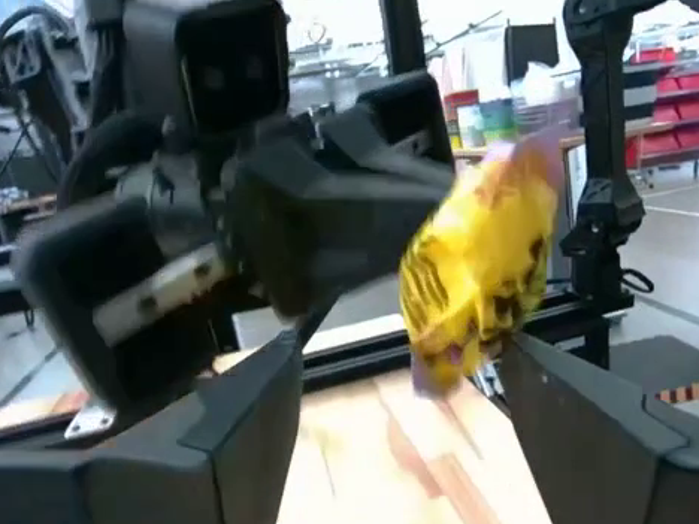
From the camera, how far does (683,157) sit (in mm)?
4629

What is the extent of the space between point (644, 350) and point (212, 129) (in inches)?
97.44

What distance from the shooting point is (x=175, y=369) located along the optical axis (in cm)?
15.4

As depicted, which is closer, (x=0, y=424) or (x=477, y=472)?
(x=477, y=472)

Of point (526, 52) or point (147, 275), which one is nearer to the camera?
point (147, 275)

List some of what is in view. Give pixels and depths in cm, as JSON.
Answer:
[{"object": "packet", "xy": [483, 270], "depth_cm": 10.2}]

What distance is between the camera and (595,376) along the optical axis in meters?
0.080

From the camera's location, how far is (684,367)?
77.77 inches

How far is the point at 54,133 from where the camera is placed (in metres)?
0.443

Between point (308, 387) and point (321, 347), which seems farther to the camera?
point (321, 347)

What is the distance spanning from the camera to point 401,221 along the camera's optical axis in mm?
141

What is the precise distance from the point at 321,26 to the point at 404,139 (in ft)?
14.412

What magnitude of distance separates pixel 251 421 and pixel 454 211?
0.201 feet

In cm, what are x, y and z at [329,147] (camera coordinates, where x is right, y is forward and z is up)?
(-0.7, 17.4, 4.1)

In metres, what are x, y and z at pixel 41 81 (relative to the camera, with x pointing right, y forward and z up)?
(-0.259, 0.409, 0.152)

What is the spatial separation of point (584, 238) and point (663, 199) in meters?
4.805

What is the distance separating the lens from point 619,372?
2.021 m

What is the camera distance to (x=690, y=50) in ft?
14.306
